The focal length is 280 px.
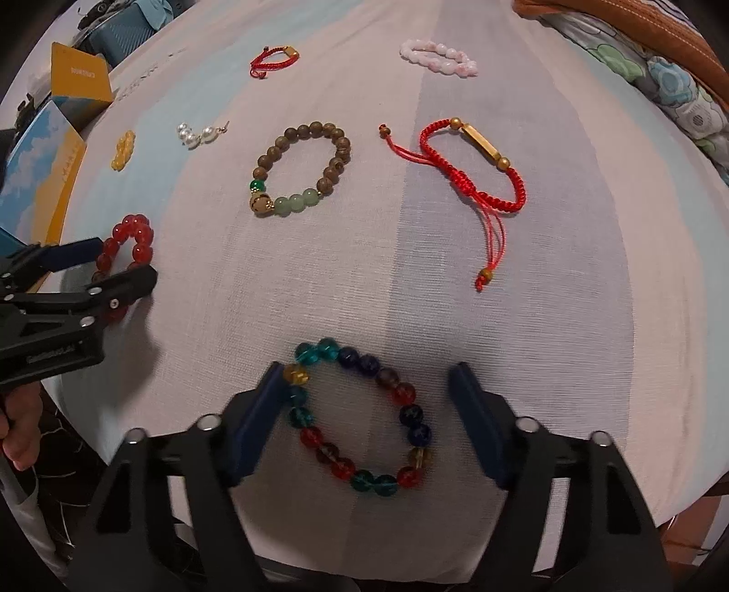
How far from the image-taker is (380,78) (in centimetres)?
17.1

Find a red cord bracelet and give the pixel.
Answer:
(474, 168)

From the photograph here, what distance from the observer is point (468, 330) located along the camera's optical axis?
0.115 metres

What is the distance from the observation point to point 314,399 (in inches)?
4.31

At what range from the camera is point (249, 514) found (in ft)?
0.305

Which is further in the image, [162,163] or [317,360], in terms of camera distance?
[162,163]

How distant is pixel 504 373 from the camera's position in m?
0.109

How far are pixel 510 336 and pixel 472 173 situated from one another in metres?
0.089

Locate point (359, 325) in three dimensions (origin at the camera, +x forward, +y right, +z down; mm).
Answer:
(117, -5, 12)

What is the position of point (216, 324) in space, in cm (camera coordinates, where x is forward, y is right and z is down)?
(11.9, -7.4, 1.3)

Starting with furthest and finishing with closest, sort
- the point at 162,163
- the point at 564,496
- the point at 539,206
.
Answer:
the point at 162,163
the point at 539,206
the point at 564,496

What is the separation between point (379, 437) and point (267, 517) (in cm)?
6.9

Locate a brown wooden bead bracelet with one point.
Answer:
(300,168)

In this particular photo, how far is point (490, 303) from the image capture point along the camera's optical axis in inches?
4.64

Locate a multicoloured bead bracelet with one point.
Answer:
[359, 415]

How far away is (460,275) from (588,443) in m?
0.088

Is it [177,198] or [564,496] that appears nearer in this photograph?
[564,496]

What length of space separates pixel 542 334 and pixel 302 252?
0.119 meters

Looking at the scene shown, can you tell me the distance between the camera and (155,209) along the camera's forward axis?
140mm

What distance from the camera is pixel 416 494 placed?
0.315ft
